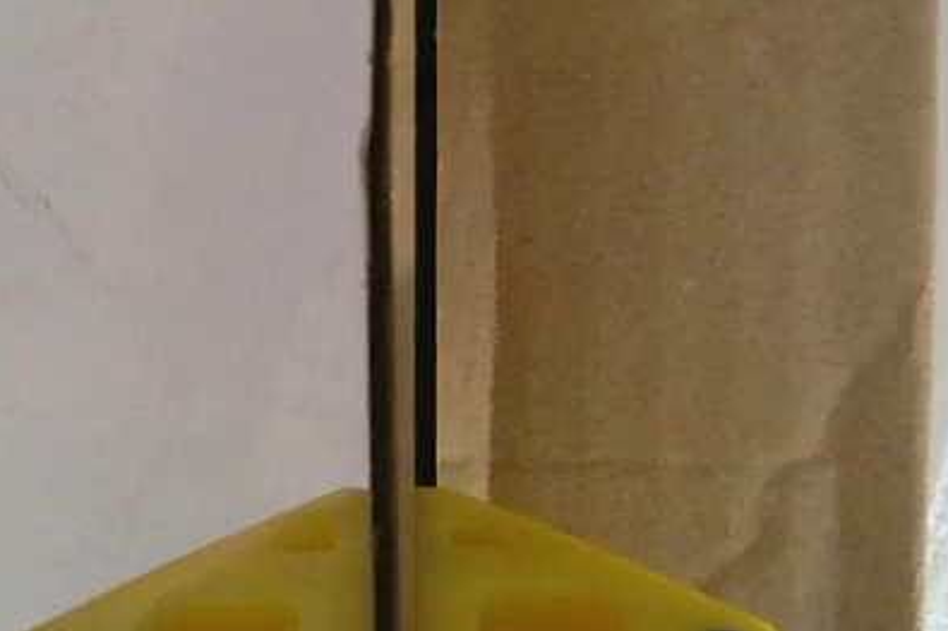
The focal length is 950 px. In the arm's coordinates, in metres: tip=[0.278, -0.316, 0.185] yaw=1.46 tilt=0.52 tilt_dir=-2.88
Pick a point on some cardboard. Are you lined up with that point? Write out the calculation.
Cardboard: pixel (685, 44)
Spot straight below the gripper: (516, 342)
Offset right in the image ≈ 0.043 m
Offset up in the image ≈ 0.074 m
Image right, in the arm's axes = (cos(yaw), sin(yaw)) = (cos(1.46), sin(1.46)) = (0.111, 0.994)
Image up, in the arm's axes = (-sin(yaw), cos(yaw)) = (-0.994, 0.111)
Move = offset right * image right + offset up * image up = 0.043 * (0.111, 0.994) + 0.074 * (-0.994, 0.111) = (-0.069, 0.051) m
Goal = tip + move = (0.278, -0.316) + (-0.069, 0.051) = (0.209, -0.265) m
Distance to move = sqrt((-0.069)^2 + 0.051^2) = 0.086 m
Lined up (within 0.02 m)? 0.086 >= 0.02, so no
